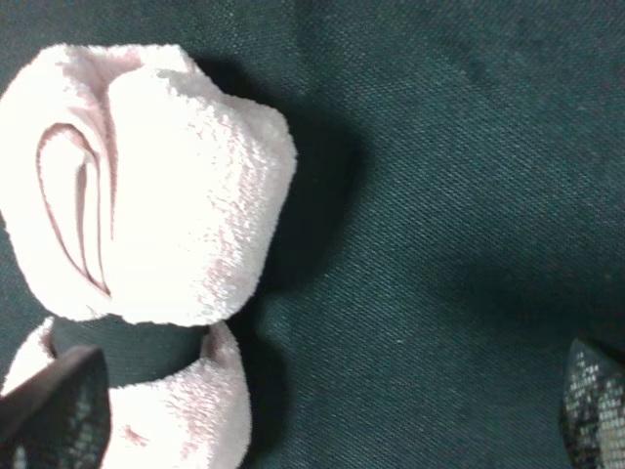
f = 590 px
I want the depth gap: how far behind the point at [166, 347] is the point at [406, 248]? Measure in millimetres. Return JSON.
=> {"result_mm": 36}
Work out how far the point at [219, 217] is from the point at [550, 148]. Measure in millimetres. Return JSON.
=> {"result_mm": 133}
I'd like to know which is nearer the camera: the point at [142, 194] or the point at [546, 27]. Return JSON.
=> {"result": "point at [142, 194]"}
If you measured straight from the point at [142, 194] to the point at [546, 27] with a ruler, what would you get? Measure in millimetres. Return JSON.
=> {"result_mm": 158}
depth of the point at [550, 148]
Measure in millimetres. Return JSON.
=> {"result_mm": 233}
